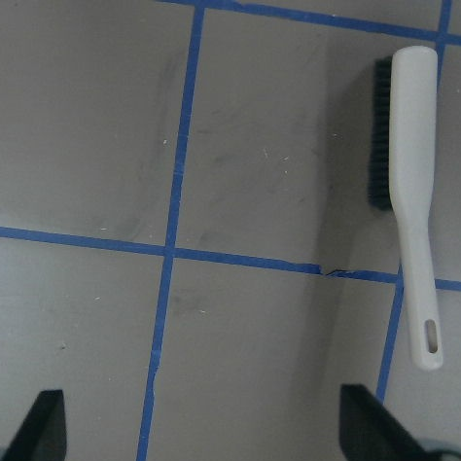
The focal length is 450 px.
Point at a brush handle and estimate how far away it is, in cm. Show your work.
Position in the image: (414, 63)
Edges: (411, 47), (418, 365)
Span in pixels = sqrt((418 - 411)**2 + (365 - 47)**2) = 318 px
True span ~ 26.9 cm
Depth = focal length * true span / span in pixels = 450 * 26.9 / 318 = 38.1 cm
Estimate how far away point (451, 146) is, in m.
0.446
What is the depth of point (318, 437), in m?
0.476
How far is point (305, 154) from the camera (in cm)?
44.1
